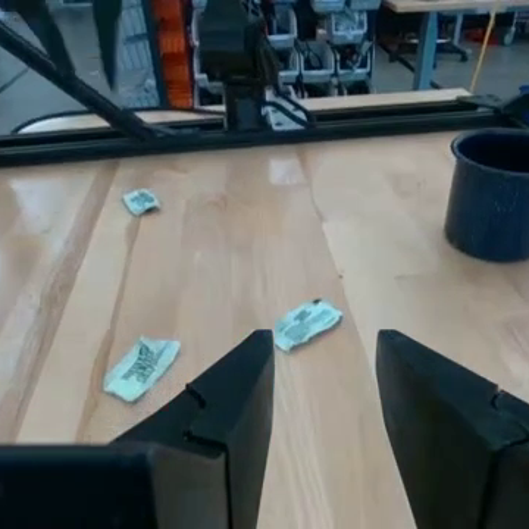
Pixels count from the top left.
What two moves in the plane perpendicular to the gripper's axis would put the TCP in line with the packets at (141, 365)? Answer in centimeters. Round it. The sideways and vertical offset from the gripper's axis to the packets at (141, 365) is 11 centimeters left and 13 centimeters down.
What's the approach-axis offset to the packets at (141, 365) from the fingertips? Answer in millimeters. 196 millimeters ahead.
